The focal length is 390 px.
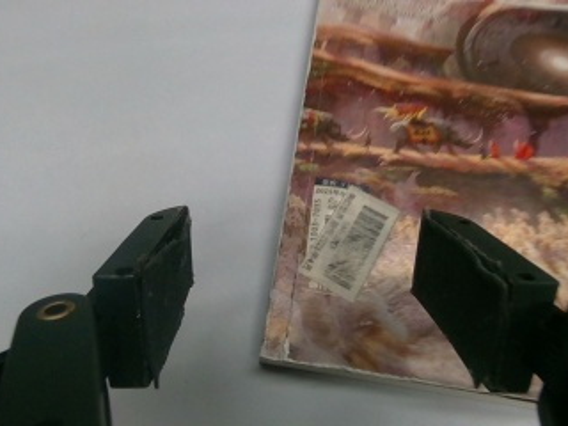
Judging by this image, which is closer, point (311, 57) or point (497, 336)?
point (497, 336)

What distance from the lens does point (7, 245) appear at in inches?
4.89

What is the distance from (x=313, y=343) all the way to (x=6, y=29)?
0.689 feet

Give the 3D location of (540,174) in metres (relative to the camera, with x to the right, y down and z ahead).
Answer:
(0.099, -0.015, 0.152)

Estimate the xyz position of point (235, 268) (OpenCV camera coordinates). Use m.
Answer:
(-0.016, 0.019, 0.128)

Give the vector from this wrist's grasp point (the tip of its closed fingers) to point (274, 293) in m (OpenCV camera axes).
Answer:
(-0.007, 0.017, 0.004)

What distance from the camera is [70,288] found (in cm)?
11.9

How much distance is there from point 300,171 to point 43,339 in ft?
0.340

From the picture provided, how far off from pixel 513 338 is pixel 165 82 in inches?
6.42

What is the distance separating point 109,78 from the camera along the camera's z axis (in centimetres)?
17.2

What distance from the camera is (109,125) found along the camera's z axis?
157 millimetres

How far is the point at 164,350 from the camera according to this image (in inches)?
3.01

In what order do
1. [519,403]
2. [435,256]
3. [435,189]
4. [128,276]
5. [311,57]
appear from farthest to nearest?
[311,57] → [435,189] → [519,403] → [435,256] → [128,276]

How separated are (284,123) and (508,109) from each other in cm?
9.8

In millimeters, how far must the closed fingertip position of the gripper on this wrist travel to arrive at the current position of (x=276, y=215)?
29

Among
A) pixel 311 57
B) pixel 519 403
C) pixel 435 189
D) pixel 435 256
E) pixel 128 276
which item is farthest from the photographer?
pixel 311 57

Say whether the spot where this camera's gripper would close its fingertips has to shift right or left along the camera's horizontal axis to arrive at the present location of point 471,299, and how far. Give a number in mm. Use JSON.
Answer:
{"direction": "right", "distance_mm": 33}

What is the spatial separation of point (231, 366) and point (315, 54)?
0.143m

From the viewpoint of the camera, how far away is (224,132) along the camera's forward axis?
0.161 metres

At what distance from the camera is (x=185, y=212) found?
3.71 inches

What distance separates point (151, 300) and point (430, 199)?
0.107m

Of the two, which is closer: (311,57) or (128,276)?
(128,276)

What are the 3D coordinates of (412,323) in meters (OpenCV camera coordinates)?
(0.038, 0.033, 0.116)

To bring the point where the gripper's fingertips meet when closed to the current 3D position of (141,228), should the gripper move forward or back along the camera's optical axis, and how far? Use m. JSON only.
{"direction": "back", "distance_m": 0.030}

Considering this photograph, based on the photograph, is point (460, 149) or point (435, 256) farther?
point (460, 149)

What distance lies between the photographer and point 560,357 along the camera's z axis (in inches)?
2.51

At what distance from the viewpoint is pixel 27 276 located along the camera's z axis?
0.392 feet
